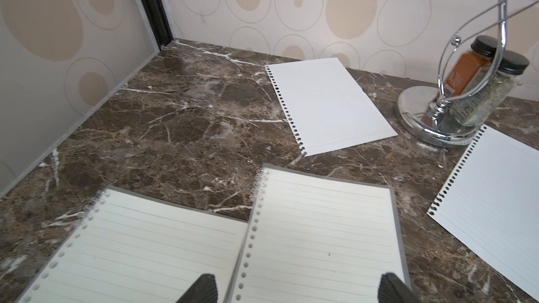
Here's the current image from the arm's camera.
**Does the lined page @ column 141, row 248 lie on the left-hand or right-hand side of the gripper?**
Left

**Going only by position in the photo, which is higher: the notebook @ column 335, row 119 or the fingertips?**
The notebook @ column 335, row 119

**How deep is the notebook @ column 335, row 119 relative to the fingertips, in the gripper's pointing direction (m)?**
0.326 m

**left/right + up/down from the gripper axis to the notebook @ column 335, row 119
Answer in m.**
Right: 0.070 m; down: 0.029 m

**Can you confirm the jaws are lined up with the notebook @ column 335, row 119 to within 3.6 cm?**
No

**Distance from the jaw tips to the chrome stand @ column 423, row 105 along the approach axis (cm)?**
34.6 cm

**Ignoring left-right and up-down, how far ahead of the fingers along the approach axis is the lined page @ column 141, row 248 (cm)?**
11.3 cm

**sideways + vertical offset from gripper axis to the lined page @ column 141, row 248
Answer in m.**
Left: 0.168 m; down: 0.100 m

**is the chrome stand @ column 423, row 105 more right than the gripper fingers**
Yes

